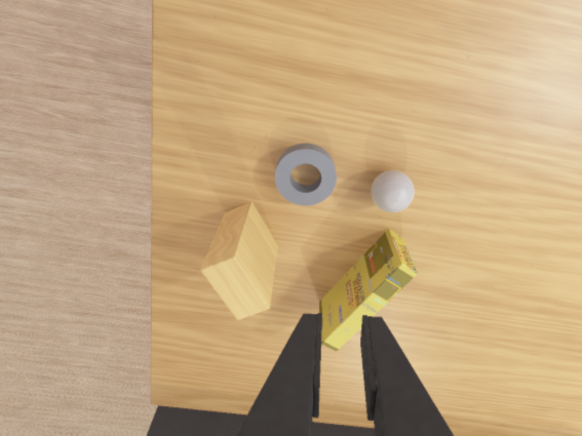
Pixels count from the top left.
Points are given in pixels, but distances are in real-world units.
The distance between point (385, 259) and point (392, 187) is 8 cm.
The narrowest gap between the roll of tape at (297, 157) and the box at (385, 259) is 9 cm.
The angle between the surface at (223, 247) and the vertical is 0°.
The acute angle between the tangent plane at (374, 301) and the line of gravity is 89°.
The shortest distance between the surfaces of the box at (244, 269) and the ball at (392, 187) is 12 cm.
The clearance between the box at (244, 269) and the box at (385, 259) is 9 cm.
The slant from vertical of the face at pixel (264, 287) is 0°.
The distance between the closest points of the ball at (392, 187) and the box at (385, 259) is 4 cm.
